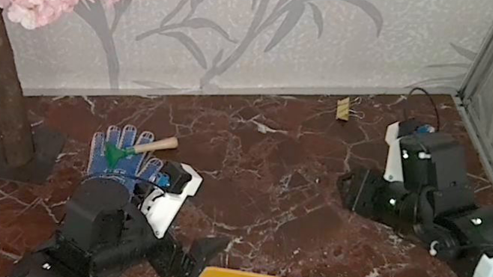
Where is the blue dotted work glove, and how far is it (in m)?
(138, 162), 1.111 m
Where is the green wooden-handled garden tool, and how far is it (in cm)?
(115, 153), 112.0 cm
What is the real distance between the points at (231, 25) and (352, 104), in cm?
31.5
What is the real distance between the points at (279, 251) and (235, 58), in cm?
44.2
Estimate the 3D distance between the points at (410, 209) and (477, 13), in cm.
66.8
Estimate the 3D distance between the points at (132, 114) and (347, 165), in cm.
46.3
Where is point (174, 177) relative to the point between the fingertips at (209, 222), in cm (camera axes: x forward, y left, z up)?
-11.4, 4.7, 7.2
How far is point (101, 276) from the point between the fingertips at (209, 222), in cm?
18.5
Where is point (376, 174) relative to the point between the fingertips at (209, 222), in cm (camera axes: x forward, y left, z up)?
-4.6, -21.8, 7.1
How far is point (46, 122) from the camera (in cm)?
118.8
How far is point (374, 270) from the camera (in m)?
0.962
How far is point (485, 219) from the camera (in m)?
0.573
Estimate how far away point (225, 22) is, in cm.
113.8
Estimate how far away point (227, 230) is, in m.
1.018
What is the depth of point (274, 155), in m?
1.133
